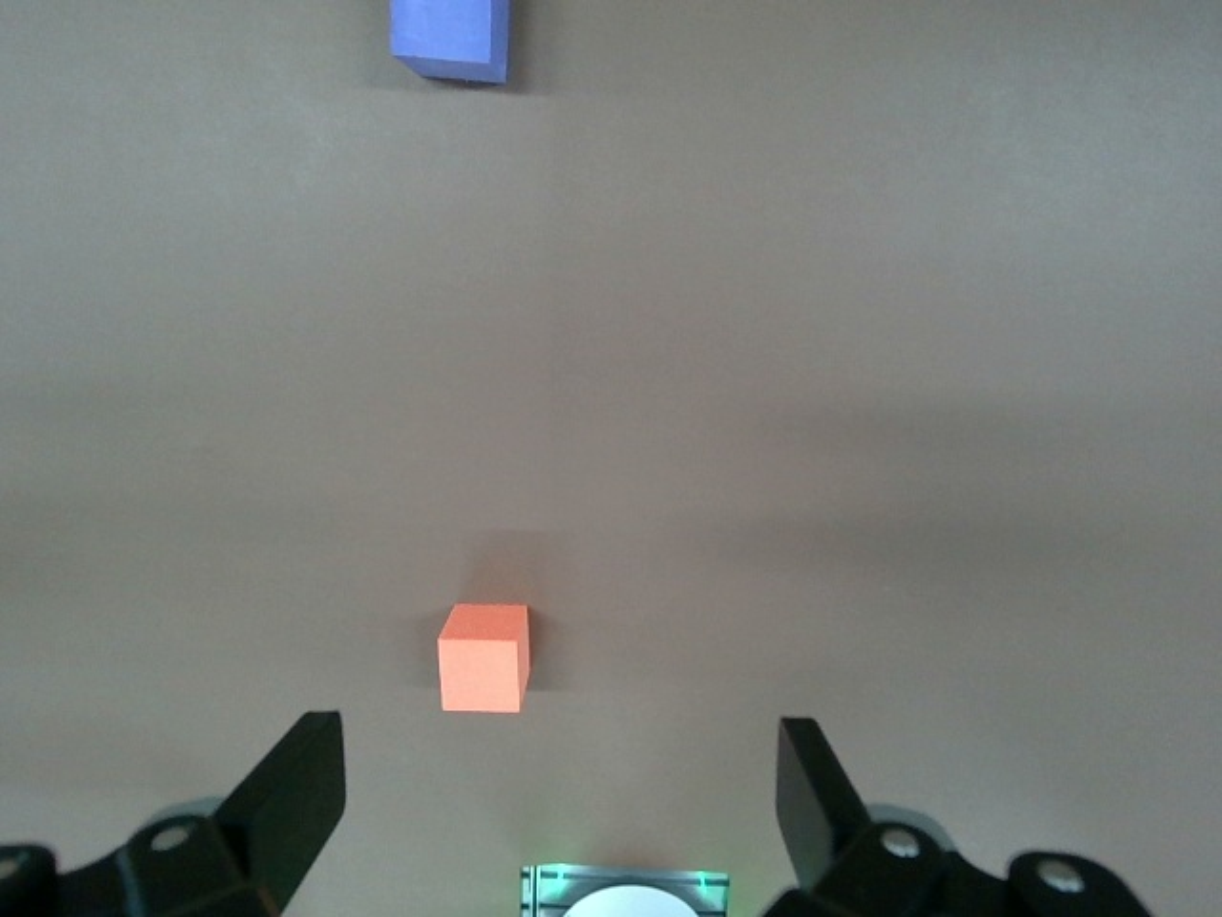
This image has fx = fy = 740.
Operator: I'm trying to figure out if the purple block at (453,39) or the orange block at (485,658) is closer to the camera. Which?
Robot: The purple block.
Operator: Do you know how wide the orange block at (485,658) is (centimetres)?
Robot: 7.0 cm.
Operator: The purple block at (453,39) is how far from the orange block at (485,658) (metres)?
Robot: 0.420 m.
